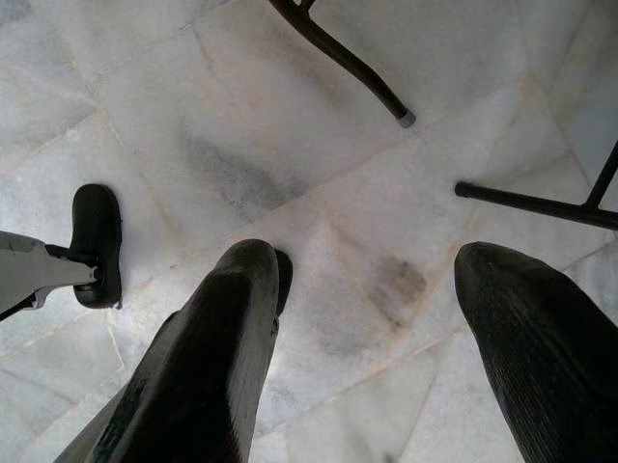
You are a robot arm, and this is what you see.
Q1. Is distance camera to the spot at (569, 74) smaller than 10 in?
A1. No.

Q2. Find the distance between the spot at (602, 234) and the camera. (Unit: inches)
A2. 25.9 in.

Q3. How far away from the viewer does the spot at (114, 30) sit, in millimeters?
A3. 616 mm.

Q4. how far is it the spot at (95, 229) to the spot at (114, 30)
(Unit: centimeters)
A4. 32.0 cm.

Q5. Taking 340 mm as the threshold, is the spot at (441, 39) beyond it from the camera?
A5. Yes.

